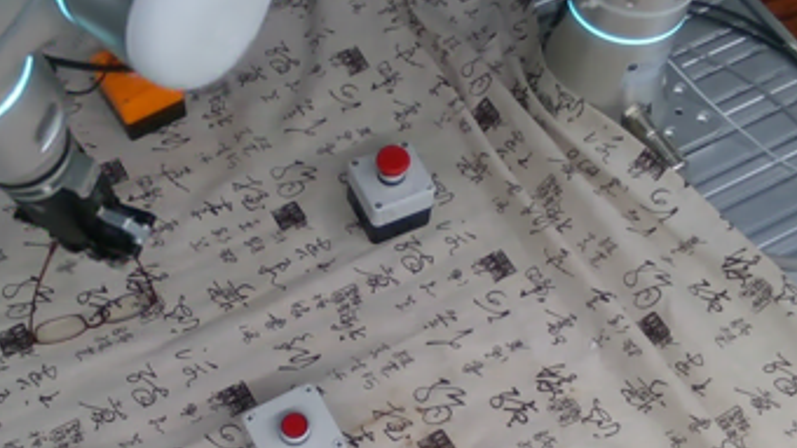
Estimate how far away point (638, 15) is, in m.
1.044
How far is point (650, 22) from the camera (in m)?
1.053
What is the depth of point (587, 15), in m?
1.074
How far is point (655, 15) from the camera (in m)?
1.045
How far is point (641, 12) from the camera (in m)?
1.041
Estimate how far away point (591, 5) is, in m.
1.061
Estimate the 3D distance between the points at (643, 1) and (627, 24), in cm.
3.4
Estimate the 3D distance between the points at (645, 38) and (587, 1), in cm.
7.1
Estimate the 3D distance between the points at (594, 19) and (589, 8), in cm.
1.3
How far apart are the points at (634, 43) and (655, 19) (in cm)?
3.4
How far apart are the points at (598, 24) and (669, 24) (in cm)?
6.9
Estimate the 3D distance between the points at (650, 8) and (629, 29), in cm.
3.3
